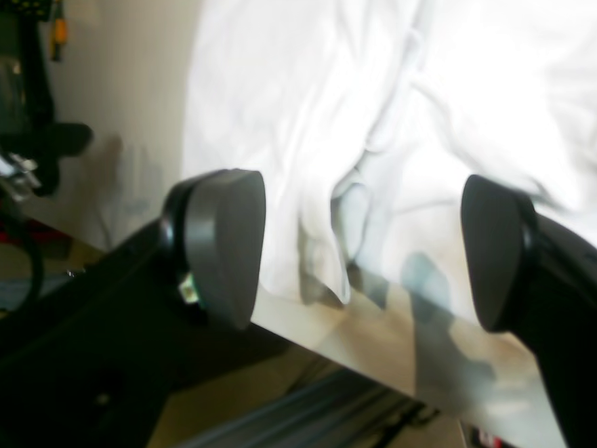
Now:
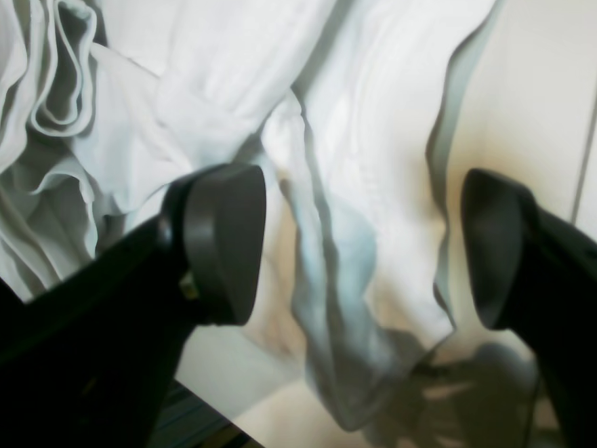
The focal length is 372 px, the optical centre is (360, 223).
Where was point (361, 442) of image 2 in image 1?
out of view
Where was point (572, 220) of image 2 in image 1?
out of view
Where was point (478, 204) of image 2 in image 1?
on the gripper
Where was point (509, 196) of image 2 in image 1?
on the gripper
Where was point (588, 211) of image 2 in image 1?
out of view
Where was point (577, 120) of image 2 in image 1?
out of view
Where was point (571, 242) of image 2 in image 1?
on the gripper
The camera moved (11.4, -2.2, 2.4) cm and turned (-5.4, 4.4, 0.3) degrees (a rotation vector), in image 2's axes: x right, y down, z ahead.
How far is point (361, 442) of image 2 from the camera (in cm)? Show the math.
In image 1: out of view, so can't triangulate
Estimated depth ~ 15.7 cm
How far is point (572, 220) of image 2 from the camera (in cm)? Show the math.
In image 1: out of view, so can't triangulate
Estimated depth ~ 10.4 cm
